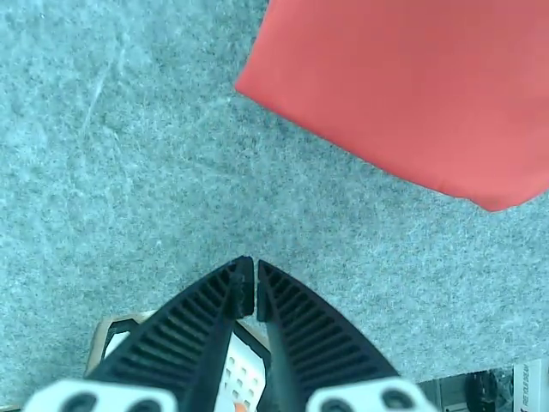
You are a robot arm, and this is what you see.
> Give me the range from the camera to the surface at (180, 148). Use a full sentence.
In this image, the depth of the surface at (180, 148) is roughly 21.7 cm.
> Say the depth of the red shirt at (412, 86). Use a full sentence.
The red shirt at (412, 86) has a depth from the camera of 17.1 cm.
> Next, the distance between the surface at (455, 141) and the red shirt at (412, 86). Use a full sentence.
The real-world distance between the surface at (455, 141) and the red shirt at (412, 86) is approximately 3.2 cm.
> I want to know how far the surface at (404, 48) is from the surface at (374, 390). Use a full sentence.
The straight-line distance between the surface at (404, 48) and the surface at (374, 390) is 14.2 cm.
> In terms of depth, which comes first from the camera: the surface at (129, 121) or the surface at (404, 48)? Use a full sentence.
Between the surface at (129, 121) and the surface at (404, 48), the one that comes first in depth is the surface at (404, 48).
